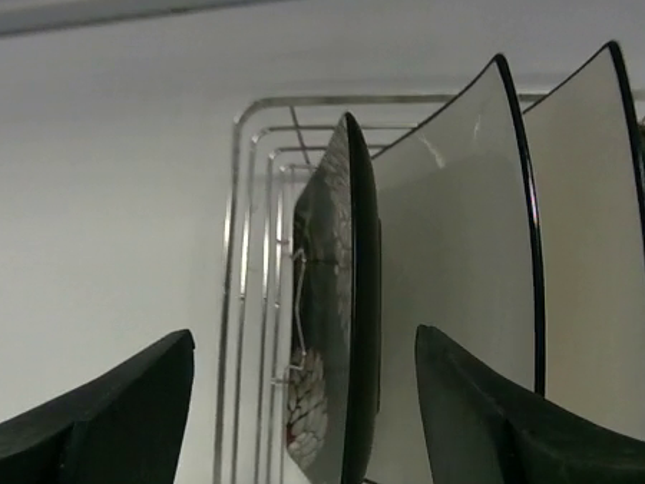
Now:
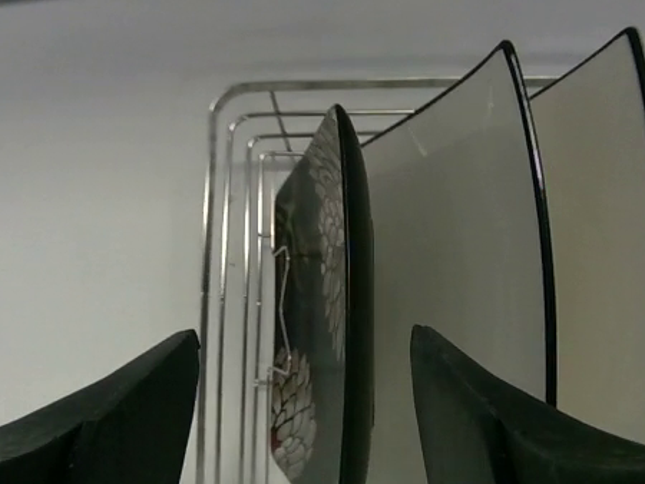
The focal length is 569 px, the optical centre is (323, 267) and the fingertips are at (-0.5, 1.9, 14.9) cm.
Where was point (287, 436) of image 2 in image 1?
[301, 431]
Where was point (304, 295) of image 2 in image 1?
[319, 298]
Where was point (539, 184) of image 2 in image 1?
[530, 186]
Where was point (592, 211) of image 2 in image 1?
[582, 210]
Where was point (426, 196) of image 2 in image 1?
[431, 203]
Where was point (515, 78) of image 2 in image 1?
[507, 89]
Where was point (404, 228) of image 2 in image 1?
[412, 233]
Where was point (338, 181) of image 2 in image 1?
[348, 184]
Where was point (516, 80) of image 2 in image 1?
[509, 91]
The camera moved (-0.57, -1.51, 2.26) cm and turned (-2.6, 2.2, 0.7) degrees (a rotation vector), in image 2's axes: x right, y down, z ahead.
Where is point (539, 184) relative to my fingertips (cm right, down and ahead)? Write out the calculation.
In image 1: (530, 186)
Lens distortion: small
Without the rotation = (530, 186) rotated by (2.6, -2.2, -0.7) degrees = (506, 158)
Disparity in x = 506 − 539 = -33 px
Pixels from centre = 506 − 323 = 183 px
Depth = (focal length × move right − pixels from centre × move ahead) / disparity = (569 × (-0.57) − 183 × 2.26) / (-33) = (-324.33 − 413.58) / (-33) = -737.91 / (-33) = 22.4 cm
Right of the camera = (x − centre x) × depth / focal length = (539 − 323) × 22.4 / 569 = 8.5 cm
Down from the camera = (y − centre y) × depth / focal length = (184 − 267) × 22.4 / 569 = -3.3 cm
Offset = (right, down, depth) − fingertips = (8.5, -3.3, 22.4) − (-0.5, 1.9, 14.9) = (9.0, -5.2, 7.5) cm
Between the fingers? no
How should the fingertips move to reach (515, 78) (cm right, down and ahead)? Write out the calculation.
In image 1: (507, 89)
Lens distortion: small
Without the rotation = (507, 89) rotated by (2.6, -2.2, -0.7) degrees = (483, 60)
Disparity in x = 483 − 515 = -32 px
Pixels from centre = 483 − 323 = 160 px
Depth = (focal length × move right − pixels from centre × move ahead) / disparity = (569 × (-0.57) − 160 × 2.26) / (-32) = (-324.33 − 361.6) / (-32) = -685.93 / (-32) = 21.4 cm
Right of the camera = (x − centre x) × depth / focal length = (515 − 323) × 21.4 / 569 = 7.2 cm
Down from the camera = (y − centre y) × depth / focal length = (78 − 267) × 21.4 / 569 = -7.1 cm
Offset = (right, down, depth) − fingertips = (7.2, -7.1, 21.4) − (-0.5, 1.9, 14.9) = (7.7, -9.0, 6.5) cm
Between the fingers? no
